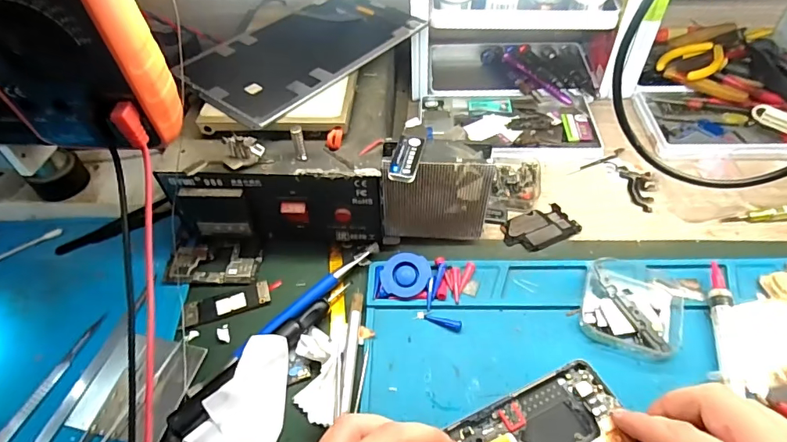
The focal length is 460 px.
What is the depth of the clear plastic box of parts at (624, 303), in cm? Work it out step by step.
Edges: (579, 310), (683, 310)
Actual size ≈ 7.4 cm
Apparent size = 683 - 579 = 104 px
Depth = focal length * actual size / apparent size = 460 * 7.4 / 104 = 32.7 cm
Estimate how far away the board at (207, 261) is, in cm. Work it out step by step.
Edges: (169, 263), (261, 263)
Actual size ≈ 7.6 cm
Apparent size = 261 - 169 = 92 px
Depth = focal length * actual size / apparent size = 460 * 7.6 / 92 = 38.0 cm
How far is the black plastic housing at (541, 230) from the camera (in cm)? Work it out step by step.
Edges: (507, 245), (574, 220)
Actual size ≈ 6.1 cm
Apparent size = sqrt((574 - 507)^2 + (245 - 220)^2) = 72 px
Depth = focal length * actual size / apparent size = 460 * 6.1 / 72 = 39.0 cm
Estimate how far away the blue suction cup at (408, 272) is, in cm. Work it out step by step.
Edges: (379, 275), (432, 275)
Actual size ≈ 4.1 cm
Apparent size = 432 - 379 = 53 px
Depth = focal length * actual size / apparent size = 460 * 4.1 / 53 = 35.6 cm
